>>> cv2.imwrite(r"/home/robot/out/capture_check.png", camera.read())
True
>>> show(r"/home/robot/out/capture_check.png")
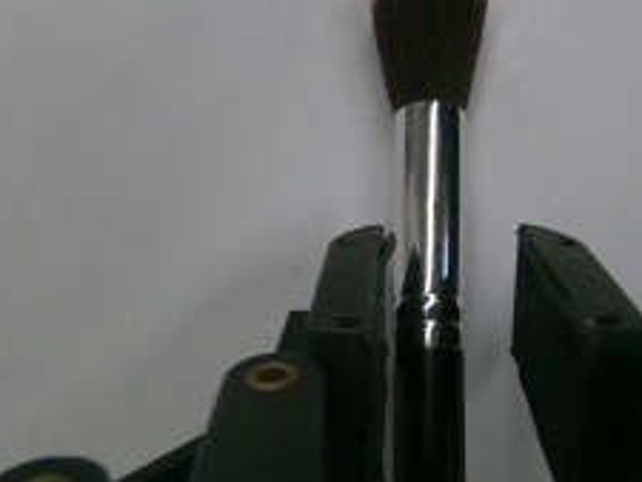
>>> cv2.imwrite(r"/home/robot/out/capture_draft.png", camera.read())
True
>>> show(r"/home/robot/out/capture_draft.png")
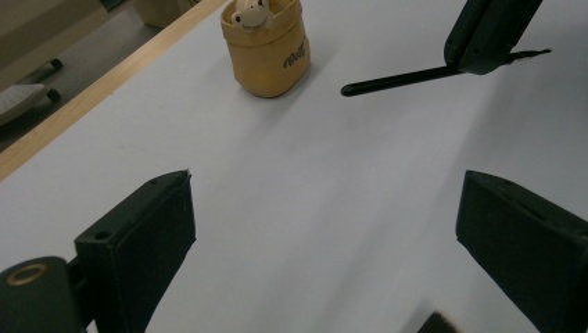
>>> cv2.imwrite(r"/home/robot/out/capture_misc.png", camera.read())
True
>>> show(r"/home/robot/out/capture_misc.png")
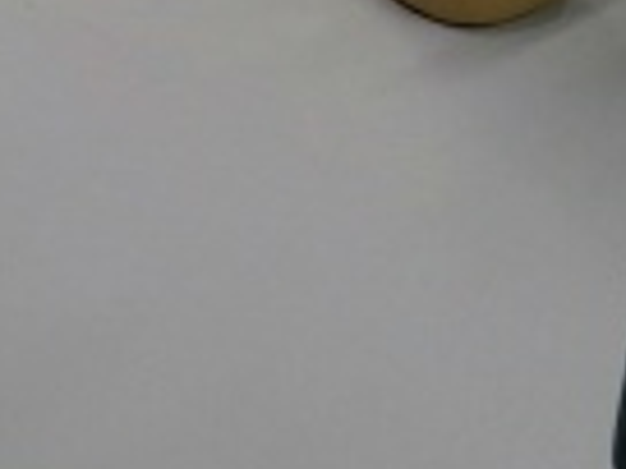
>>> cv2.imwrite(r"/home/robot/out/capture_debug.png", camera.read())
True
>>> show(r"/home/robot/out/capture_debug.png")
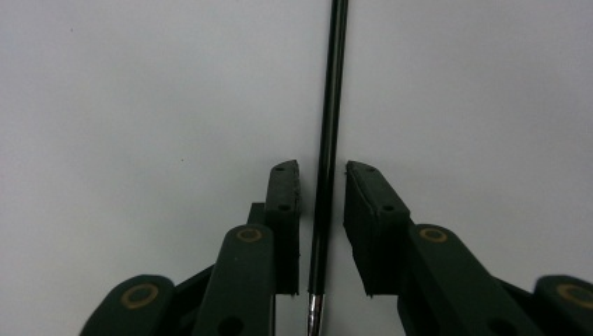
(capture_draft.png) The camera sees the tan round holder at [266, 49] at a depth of 27.0 cm.
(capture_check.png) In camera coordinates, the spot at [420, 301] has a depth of 9.0 cm.
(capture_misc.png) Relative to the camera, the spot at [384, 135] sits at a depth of 34.8 cm.
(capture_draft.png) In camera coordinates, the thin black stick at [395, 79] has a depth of 14.7 cm.
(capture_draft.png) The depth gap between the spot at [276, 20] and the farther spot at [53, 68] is 148.9 cm.
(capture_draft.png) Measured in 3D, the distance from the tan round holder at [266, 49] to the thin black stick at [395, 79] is 15.7 cm.
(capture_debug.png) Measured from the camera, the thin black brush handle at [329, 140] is 10.9 cm away.
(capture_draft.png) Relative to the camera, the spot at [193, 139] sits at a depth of 30.3 cm.
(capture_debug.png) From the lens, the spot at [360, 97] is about 10.9 cm away.
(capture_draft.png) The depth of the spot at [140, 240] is 6.7 cm.
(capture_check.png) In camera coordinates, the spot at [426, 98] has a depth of 10.1 cm.
